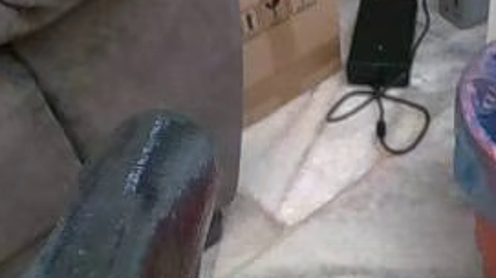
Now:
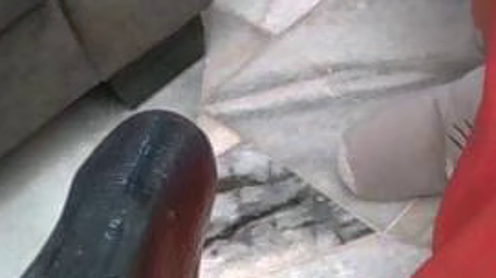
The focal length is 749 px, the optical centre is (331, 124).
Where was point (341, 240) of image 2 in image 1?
out of view
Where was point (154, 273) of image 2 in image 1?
on the gripper
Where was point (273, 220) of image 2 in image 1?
out of view
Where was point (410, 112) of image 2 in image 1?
out of view
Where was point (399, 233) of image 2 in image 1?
out of view
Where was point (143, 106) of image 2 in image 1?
out of view
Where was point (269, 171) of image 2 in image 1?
out of view
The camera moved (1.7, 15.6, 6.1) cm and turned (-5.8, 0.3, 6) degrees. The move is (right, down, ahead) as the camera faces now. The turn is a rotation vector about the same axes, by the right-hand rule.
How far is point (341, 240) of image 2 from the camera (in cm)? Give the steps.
In image 1: out of view, so can't triangulate
Depth by eye: about 75.9 cm
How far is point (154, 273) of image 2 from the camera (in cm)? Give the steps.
In image 1: it moves with the camera, so can't triangulate
Depth by eye: about 7.0 cm
